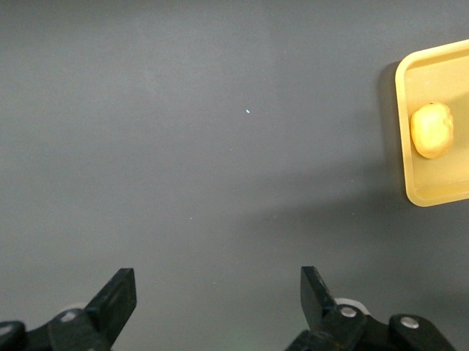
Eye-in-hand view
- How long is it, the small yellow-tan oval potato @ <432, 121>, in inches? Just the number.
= 3.5
